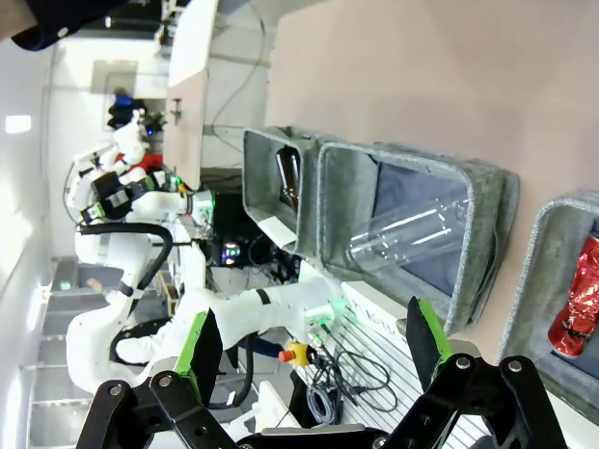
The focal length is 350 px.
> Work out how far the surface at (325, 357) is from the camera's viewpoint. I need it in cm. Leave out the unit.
95.9
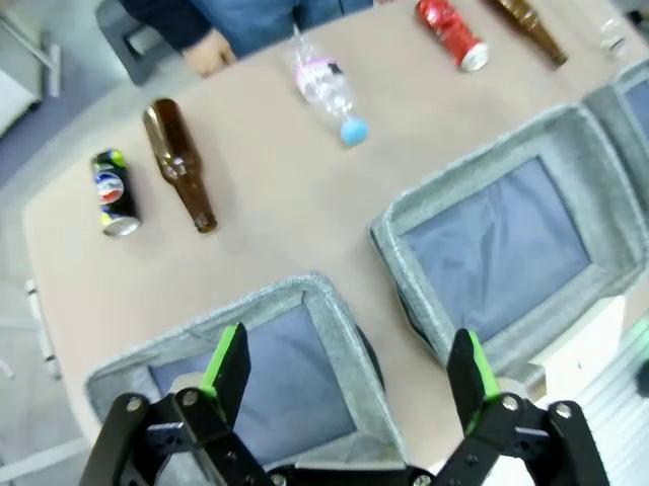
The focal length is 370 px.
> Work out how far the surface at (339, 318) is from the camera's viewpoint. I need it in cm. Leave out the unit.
31.0
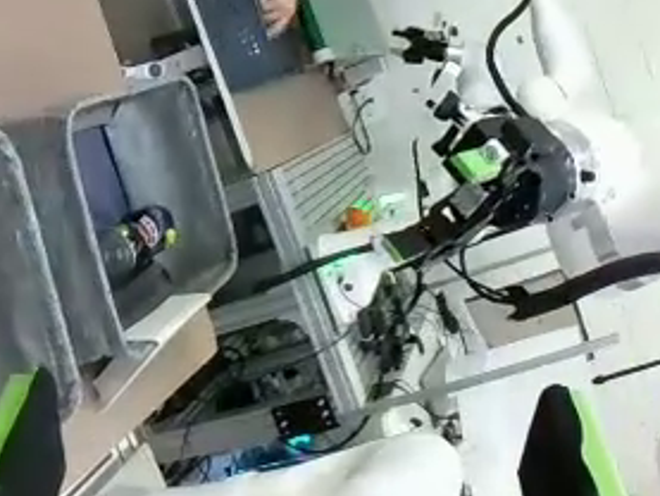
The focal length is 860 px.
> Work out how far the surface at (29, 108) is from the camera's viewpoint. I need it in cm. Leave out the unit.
79.8
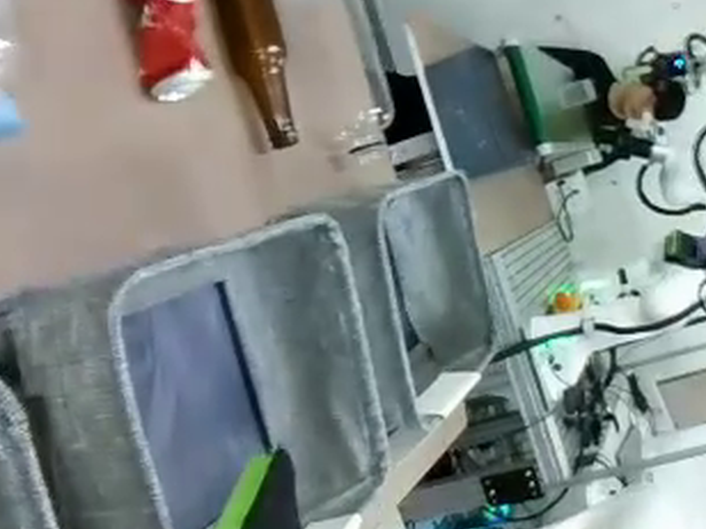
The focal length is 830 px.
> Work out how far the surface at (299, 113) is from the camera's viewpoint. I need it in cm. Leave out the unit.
87.1
